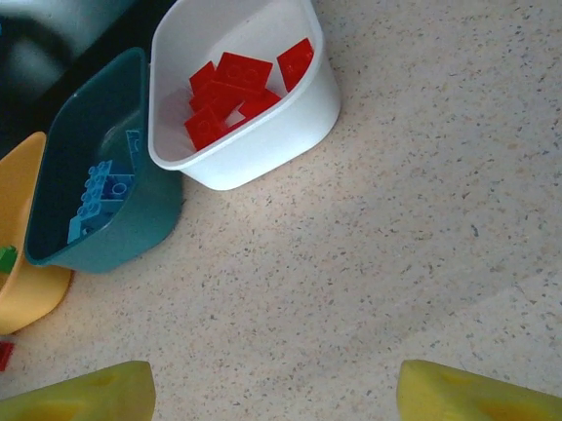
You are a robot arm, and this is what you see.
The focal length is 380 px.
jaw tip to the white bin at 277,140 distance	21.3 cm
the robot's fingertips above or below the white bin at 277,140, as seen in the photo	below
